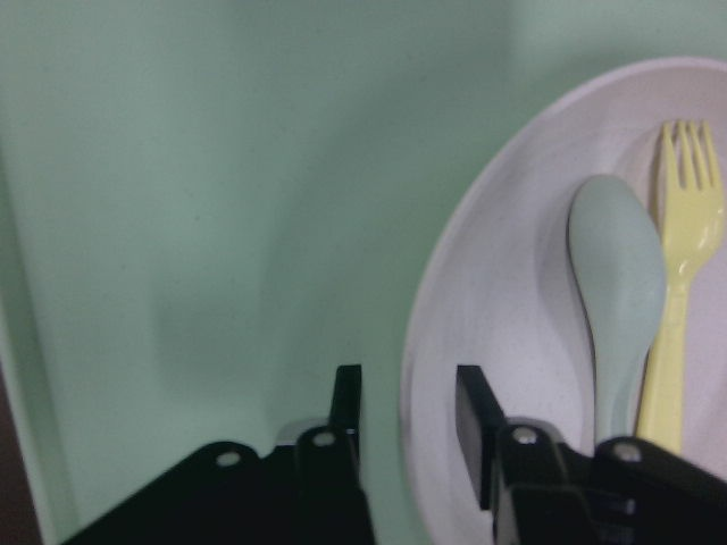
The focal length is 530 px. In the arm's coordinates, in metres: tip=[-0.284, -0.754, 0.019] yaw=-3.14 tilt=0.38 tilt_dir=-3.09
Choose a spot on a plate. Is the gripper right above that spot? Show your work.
Plate: at (498, 307)
Spot straight below the gripper: (410, 399)
Offset right in the picture ≈ 0.032 m
Offset up in the picture ≈ 0.024 m
Picture right, in the arm's axes = (cos(yaw), sin(yaw)) = (cos(-3.14), sin(-3.14)) = (-1.000, -0.002)
Picture up, in the arm's axes = (-sin(yaw), cos(yaw)) = (0.002, -1.000)
Move = offset right × picture right + offset up × picture up = 0.032 × (-1.000, -0.002) + 0.024 × (0.002, -1.000) = (-0.032, -0.024) m
New position = tip + move = (-0.284, -0.754) + (-0.032, -0.024) = (-0.316, -0.778) m
Distance to move = √((-0.032)² + (-0.024)²) = 0.040 m
Lined up (within 0.02 m)? 0.040 ≥ 0.02, so no
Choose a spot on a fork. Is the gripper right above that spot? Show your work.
Fork: at (693, 224)
Spot straight below the gripper: (410, 399)
Offset right in the picture ≈ 0.096 m
Offset up in the picture ≈ 0.049 m
Picture right, in the arm's axes = (cos(yaw), sin(yaw)) = (cos(-3.14), sin(-3.14)) = (-1.000, -0.002)
Picture up, in the arm's axes = (-sin(yaw), cos(yaw)) = (0.002, -1.000)
Move = offset right × picture right + offset up × picture up = 0.096 × (-1.000, -0.002) + 0.049 × (0.002, -1.000) = (-0.096, -0.049) m
New position = tip + move = (-0.284, -0.754) + (-0.096, -0.049) = (-0.380, -0.803) m
Distance to move = √((-0.096)² + (-0.049)²) = 0.108 m
Lined up (within 0.02 m)? 0.108 ≥ 0.02, so no
